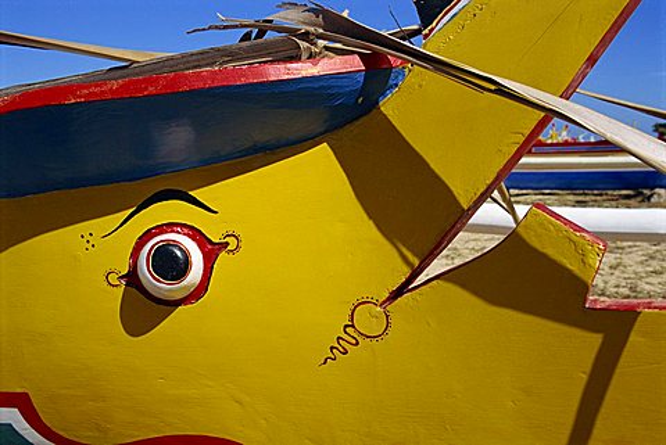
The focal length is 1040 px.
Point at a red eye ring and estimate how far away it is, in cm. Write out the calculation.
Position in the image: (186, 275)
Opposite edges: (121, 282), (228, 244)
Span in pixels = √((228 - 121)² + (282 - 244)²) = 114 px
Actual span ≈ 15.4 cm
Depth = focal length · actual span / span in pixels = 1040 · 15.4 / 114 = 140.5 cm
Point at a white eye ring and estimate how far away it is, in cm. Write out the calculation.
Position in the image: (167, 286)
Opposite edges: (147, 290), (196, 244)
Span in pixels = √((196 - 147)² + (290 - 244)²) = 67 px
Actual span ≈ 9.0 cm
Depth = focal length · actual span / span in pixels = 1040 · 9.0 / 67 = 139.7 cm
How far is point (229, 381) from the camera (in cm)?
142.0
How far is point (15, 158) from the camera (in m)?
1.476
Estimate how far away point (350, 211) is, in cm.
140.5
